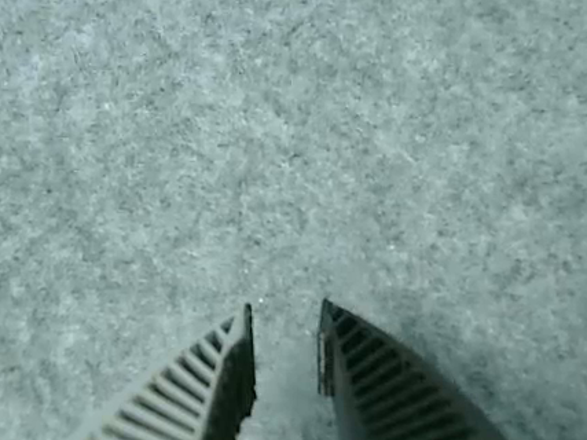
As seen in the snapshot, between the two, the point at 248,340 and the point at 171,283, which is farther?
the point at 171,283

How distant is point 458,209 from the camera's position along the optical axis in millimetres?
171

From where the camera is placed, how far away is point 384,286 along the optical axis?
0.17 metres

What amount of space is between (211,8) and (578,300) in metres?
0.14

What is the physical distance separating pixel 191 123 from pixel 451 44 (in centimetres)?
8.0

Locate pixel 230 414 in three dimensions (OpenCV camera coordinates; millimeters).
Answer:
(-11, 33, 107)

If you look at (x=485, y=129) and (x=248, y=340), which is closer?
(x=248, y=340)

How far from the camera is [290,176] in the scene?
0.18 metres

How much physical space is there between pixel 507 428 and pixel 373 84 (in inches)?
3.93

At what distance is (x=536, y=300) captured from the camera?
0.539 feet

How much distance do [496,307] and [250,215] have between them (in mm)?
71

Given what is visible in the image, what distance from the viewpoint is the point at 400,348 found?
0.361 ft

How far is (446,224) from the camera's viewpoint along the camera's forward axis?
0.560 feet

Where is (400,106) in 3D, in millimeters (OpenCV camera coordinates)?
(31, -33, 179)

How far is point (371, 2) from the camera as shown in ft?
0.61

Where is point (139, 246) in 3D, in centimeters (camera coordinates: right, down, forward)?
(-4.3, 0.8, 17.8)

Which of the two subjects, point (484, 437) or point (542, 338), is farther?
point (542, 338)

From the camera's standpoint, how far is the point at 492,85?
17.8 cm

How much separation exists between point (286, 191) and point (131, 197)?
4.5cm

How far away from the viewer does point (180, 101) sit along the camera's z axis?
0.610 ft

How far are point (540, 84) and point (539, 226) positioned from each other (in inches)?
1.63
